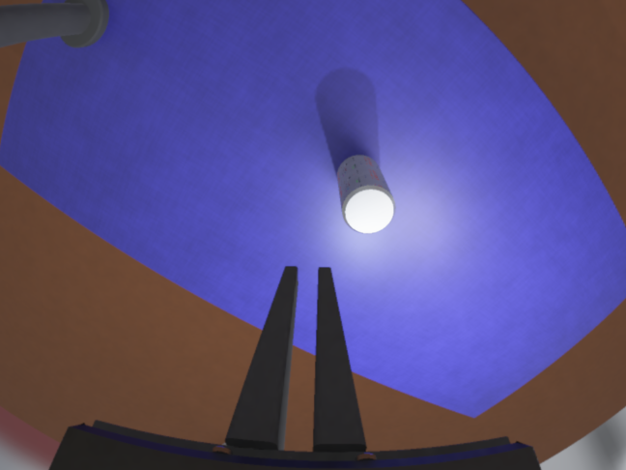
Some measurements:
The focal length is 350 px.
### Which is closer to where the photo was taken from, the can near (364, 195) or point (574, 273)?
the can near (364, 195)

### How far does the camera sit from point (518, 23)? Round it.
94 centimetres

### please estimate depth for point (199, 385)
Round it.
195 centimetres

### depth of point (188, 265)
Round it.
61 centimetres

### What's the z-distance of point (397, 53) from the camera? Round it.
43 centimetres

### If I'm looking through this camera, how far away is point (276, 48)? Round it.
43 centimetres

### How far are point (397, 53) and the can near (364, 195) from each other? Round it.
21 centimetres

